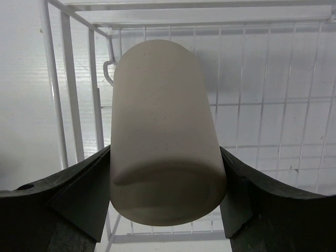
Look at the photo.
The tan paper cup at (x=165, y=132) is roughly 6.1 centimeters across.
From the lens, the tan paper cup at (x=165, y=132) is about 10.5 centimeters away.
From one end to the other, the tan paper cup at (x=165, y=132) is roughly 13.2 centimeters.
